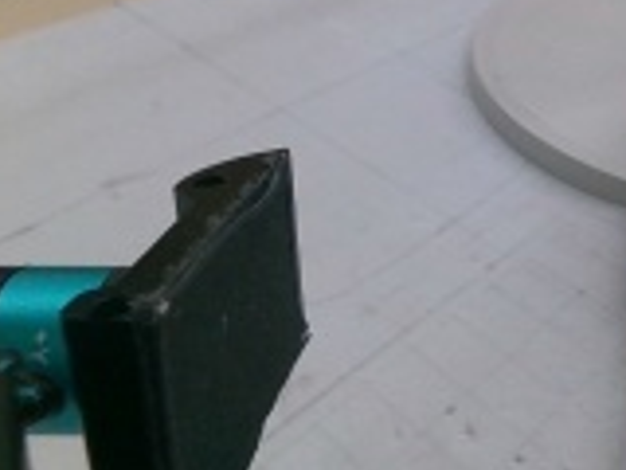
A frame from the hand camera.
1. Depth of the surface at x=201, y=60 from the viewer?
41.0 centimeters
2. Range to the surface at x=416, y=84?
38.9 centimeters
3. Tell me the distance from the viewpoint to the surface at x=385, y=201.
32.7 centimeters
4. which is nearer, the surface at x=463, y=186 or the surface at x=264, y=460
the surface at x=264, y=460
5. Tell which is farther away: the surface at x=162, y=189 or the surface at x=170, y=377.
the surface at x=162, y=189
